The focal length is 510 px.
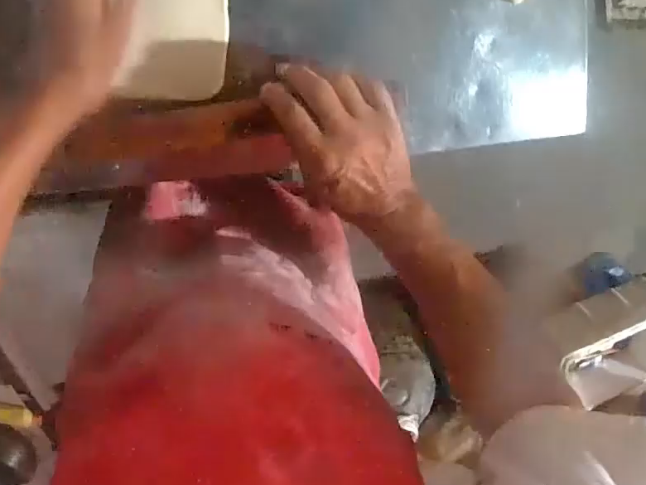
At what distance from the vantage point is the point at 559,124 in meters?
0.53

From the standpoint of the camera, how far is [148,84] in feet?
1.36

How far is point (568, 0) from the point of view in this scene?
459 millimetres

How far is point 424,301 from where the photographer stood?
0.42 m

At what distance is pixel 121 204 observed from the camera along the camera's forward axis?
0.68 metres

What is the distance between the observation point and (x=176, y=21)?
1.298ft

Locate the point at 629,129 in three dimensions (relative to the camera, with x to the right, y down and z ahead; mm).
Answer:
(1159, -371, 1623)

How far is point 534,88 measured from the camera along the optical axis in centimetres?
50.0

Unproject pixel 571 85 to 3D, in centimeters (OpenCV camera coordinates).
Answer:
(28.5, -16.4, 50.5)

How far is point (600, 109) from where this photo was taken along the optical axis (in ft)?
5.14

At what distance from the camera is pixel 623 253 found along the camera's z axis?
1558 mm

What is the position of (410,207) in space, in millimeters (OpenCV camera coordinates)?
(72, -28, 415)
